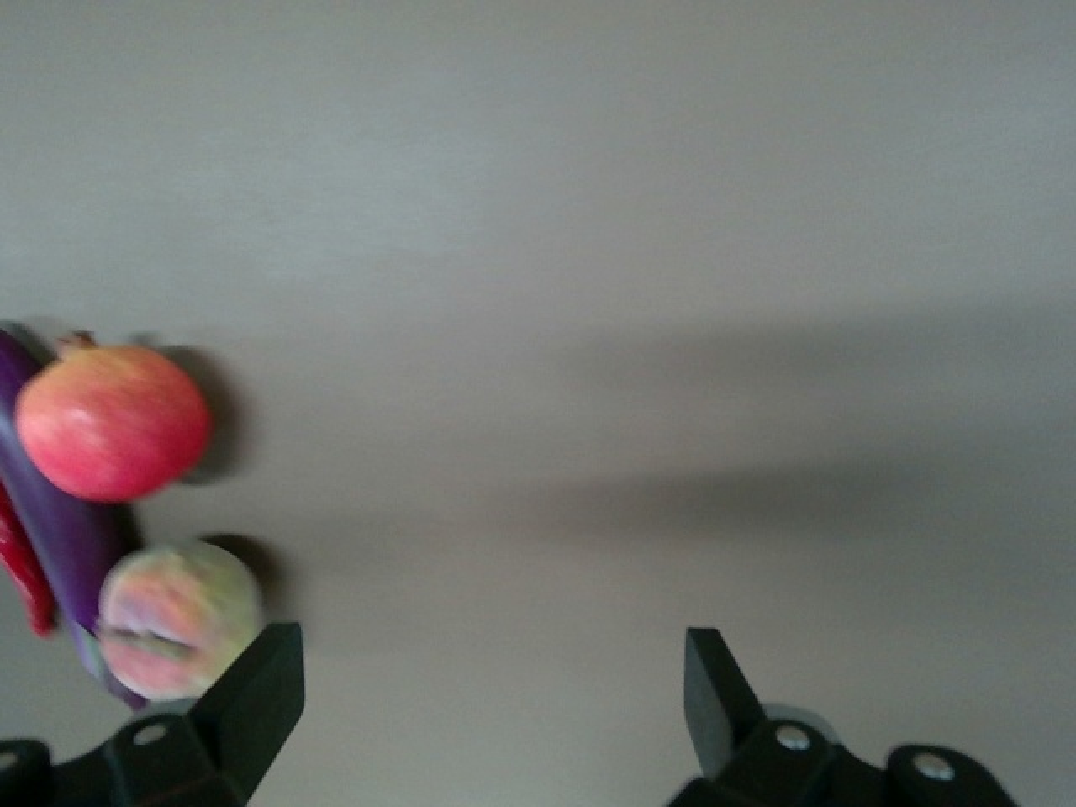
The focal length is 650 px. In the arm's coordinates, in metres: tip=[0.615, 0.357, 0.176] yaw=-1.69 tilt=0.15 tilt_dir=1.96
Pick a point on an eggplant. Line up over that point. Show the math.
Eggplant: at (79, 538)
Going straight down, the gripper lands at: (563, 456)
Offset right in the image ≈ -0.262 m
Offset up in the image ≈ -0.047 m
Image right, in the arm's axes = (cos(yaw), sin(yaw)) = (cos(-1.69), sin(-1.69)) = (-0.119, -0.993)
Image up, in the arm's axes = (-sin(yaw), cos(yaw)) = (0.993, -0.119)
Move = offset right × image right + offset up × image up = -0.262 × (-0.119, -0.993) + (-0.047) × (0.993, -0.119) = (-0.015, 0.266) m
Target = tip + move = (0.615, 0.357) + (-0.015, 0.266) = (0.600, 0.623) m
Length of the move = √((-0.015)² + 0.266²) = 0.266 m
Lined up already (within 0.02 m)? 0.266 ≥ 0.02, so no
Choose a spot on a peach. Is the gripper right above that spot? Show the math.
Peach: at (180, 606)
Going straight down, the gripper lands at: (563, 456)
Offset right in the image ≈ -0.188 m
Offset up in the image ≈ -0.069 m
Image right, in the arm's axes = (cos(yaw), sin(yaw)) = (cos(-1.69), sin(-1.69)) = (-0.119, -0.993)
Image up, in the arm's axes = (-sin(yaw), cos(yaw)) = (0.993, -0.119)
Move = offset right × image right + offset up × image up = -0.188 × (-0.119, -0.993) + (-0.069) × (0.993, -0.119) = (-0.046, 0.195) m
Target = tip + move = (0.615, 0.357) + (-0.046, 0.195) = (0.569, 0.552) m
Length of the move = √((-0.046)² + 0.195²) = 0.200 m
Lined up (within 0.02 m)? 0.200 ≥ 0.02, so no
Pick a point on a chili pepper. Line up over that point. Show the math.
Chili pepper: at (17, 553)
Going straight down, the gripper lands at: (563, 456)
Offset right in the image ≈ -0.318 m
Offset up in the image ≈ -0.064 m
Image right, in the arm's axes = (cos(yaw), sin(yaw)) = (cos(-1.69), sin(-1.69)) = (-0.119, -0.993)
Image up, in the arm's axes = (-sin(yaw), cos(yaw)) = (0.993, -0.119)
Move = offset right × image right + offset up × image up = -0.318 × (-0.119, -0.993) + (-0.064) × (0.993, -0.119) = (-0.026, 0.323) m
Target = tip + move = (0.615, 0.357) + (-0.026, 0.323) = (0.589, 0.680) m
Length of the move = √((-0.026)² + 0.323²) = 0.324 m
Lined up already (within 0.02 m)? 0.324 ≥ 0.02, so no
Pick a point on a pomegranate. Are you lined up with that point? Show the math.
Pomegranate: at (113, 421)
Going straight down, the gripper lands at: (563, 456)
Offset right in the image ≈ -0.202 m
Offset up in the image ≈ 0.028 m
Image right, in the arm's axes = (cos(yaw), sin(yaw)) = (cos(-1.69), sin(-1.69)) = (-0.119, -0.993)
Image up, in the arm's axes = (-sin(yaw), cos(yaw)) = (0.993, -0.119)
Move = offset right × image right + offset up × image up = -0.202 × (-0.119, -0.993) + 0.028 × (0.993, -0.119) = (0.052, 0.197) m
Target = tip + move = (0.615, 0.357) + (0.052, 0.197) = (0.667, 0.554) m
Length of the move = √(0.052² + 0.197²) = 0.204 m
Lined up (within 0.02 m)? 0.204 ≥ 0.02, so no
